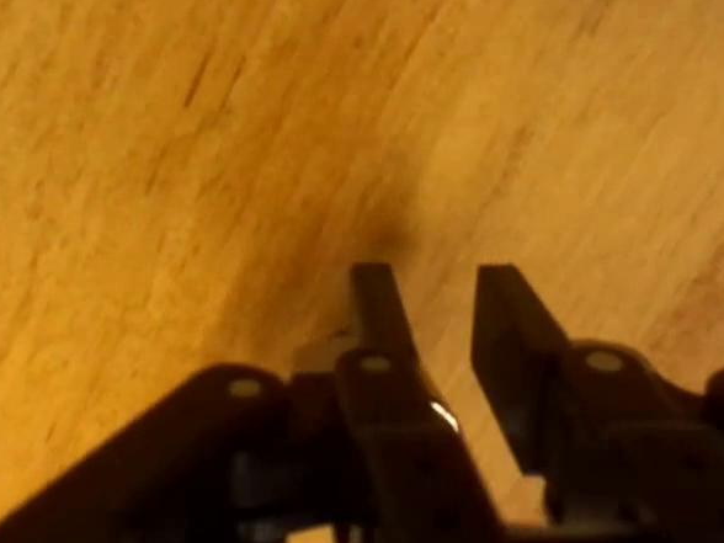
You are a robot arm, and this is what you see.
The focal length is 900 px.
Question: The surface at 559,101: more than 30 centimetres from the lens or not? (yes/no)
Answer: no

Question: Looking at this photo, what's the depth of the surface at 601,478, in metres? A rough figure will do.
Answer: about 0.11 metres

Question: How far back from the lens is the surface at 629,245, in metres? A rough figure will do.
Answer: about 0.19 metres

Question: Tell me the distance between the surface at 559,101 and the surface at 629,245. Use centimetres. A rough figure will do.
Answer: about 4 centimetres

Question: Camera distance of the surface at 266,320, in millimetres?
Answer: about 180 millimetres

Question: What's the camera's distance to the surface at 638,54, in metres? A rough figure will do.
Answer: about 0.17 metres

